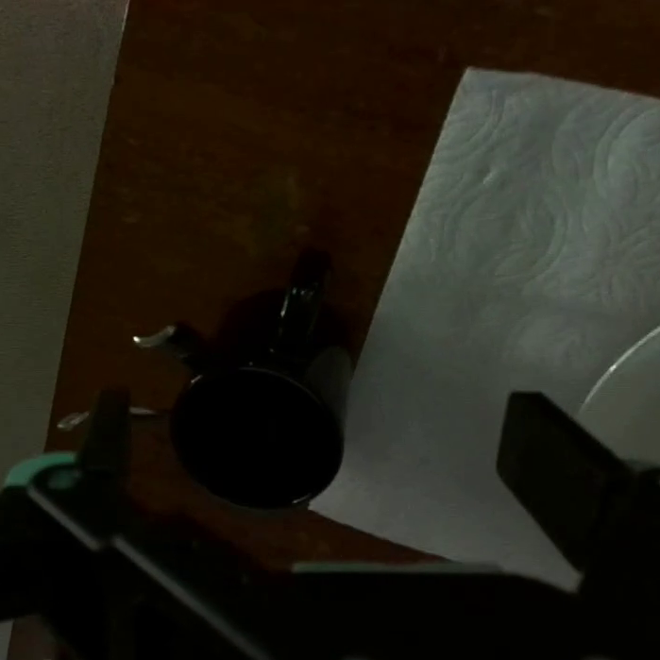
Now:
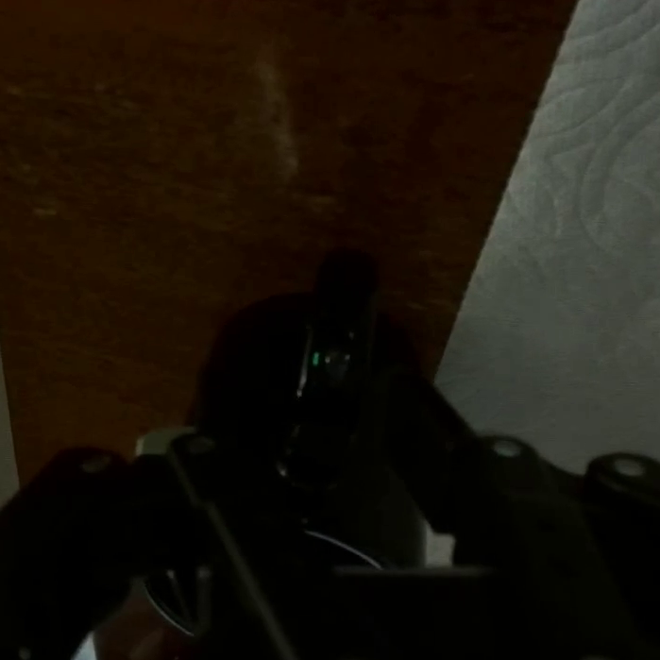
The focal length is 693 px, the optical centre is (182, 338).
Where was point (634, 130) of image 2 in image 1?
[468, 203]
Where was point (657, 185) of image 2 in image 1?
[482, 236]
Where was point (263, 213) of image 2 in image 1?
[267, 233]
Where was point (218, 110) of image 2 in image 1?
[251, 167]
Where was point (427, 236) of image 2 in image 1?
[360, 256]
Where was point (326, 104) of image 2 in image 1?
[311, 171]
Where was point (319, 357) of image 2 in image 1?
[297, 290]
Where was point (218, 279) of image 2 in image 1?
[232, 276]
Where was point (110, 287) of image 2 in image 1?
[160, 276]
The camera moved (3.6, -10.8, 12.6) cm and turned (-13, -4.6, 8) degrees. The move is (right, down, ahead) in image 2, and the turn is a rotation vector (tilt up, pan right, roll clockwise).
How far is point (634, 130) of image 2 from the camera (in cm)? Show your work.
Match in image 1: (468, 203)
Lens distortion: small
Without the rotation = (468, 203) rotated by (13, 4.6, -8) degrees = (527, -29)
Parallax in y = -29 - 130 = -159 px
Pixels from centre = -29 - 338 = -367 px
Depth = (focal length * move down - pixels from centre * move ahead) / parallax = (693 * (-10.8) - (-367) * 12.6) / (-159) = (-7484.4 - (-4624.2)) / (-159) = -2860.2 / (-159) = 18.0 cm
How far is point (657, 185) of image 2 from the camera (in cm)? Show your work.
Match in image 1: (482, 236)
Lens distortion: small
Without the rotation = (482, 236) rotated by (13, 4.6, -8) degrees = (544, 8)
Parallax in y = 8 - 185 = -177 px
Pixels from centre = 8 - 338 = -330 px
Depth = (focal length * move down - pixels from centre * move ahead) / parallax = (693 * (-10.8) - (-330) * 12.6) / (-177) = (-7484.4 - (-4158)) / (-177) = -3326.4 / (-177) = 18.8 cm
